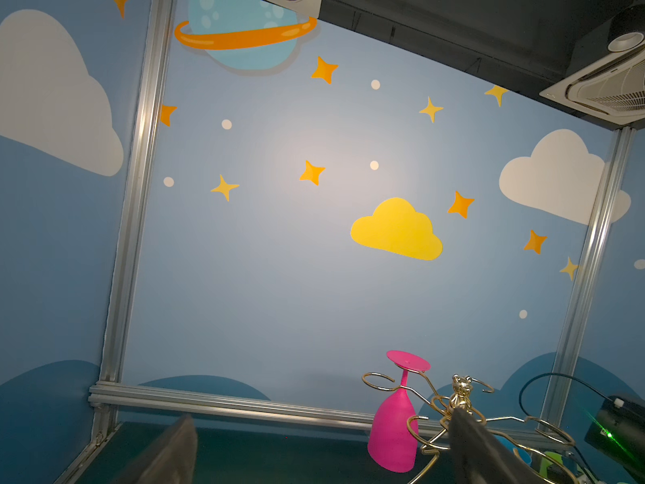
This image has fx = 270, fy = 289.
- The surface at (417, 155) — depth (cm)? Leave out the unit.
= 70.0
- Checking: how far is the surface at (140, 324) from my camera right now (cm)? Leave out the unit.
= 59.3
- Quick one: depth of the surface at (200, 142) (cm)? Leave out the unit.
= 60.9
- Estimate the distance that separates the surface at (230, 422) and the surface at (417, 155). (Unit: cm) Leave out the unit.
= 75.6
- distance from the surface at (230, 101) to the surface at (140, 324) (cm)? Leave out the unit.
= 50.1
